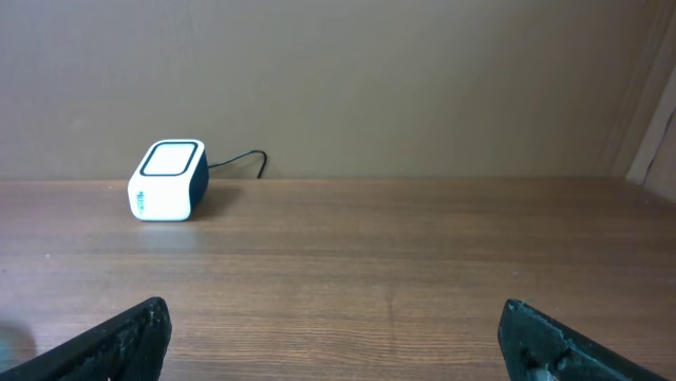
Estimate depth: the spot at pixel [524, 57].
(1) 22 inches (2) 4 inches (3) 12 inches (4) 7 inches
(1) 22 inches
The spot at pixel [127, 33] — depth?
(1) 22 inches (2) 10 inches
(1) 22 inches
Can you measure the spot at pixel [230, 134] to the spot at pixel [30, 119]?
(1) 14 inches (2) 27 inches
(1) 14 inches
How far are the spot at pixel [360, 288] and the spot at pixel [127, 33] from each other?
(1) 41 inches (2) 21 inches
(2) 21 inches
Which sits further from the lens, the spot at pixel [30, 119] or the spot at pixel [360, 288]?
(1) the spot at pixel [30, 119] (2) the spot at pixel [360, 288]
(1) the spot at pixel [30, 119]
What distance is the spot at pixel [96, 356] from the camera at?
(1) 12 inches (2) 3 inches (3) 6 inches
(2) 3 inches
Does the spot at pixel [467, 209] appear closer to the camera than the spot at pixel [230, 134] in this picture?
(1) Yes (2) No
(1) Yes
